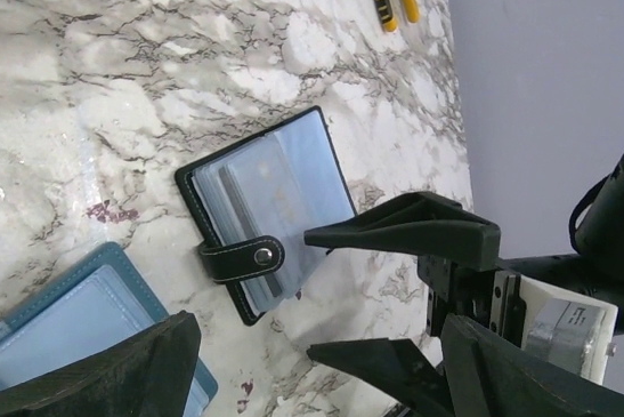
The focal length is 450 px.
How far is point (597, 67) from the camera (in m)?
0.607
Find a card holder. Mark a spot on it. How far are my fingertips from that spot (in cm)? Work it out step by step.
Where the fingertips would meet: pixel (318, 326), depth ≈ 14.9 cm
Card holder: pixel (273, 186), depth ≈ 28.6 cm
Ahead = object depth - fingertip depth = 28.6 - 14.9 = 13.7 cm
Right of the fingertips ≈ -3.5 cm
Down from the fingertips ≈ -7.2 cm
Straight-line distance = √(ahead² + right² + down²) = √(13.7² + (-3.5)² + (-7.2)²) = 15.9 cm
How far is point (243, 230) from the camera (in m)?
0.264
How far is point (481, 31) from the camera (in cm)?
67.6
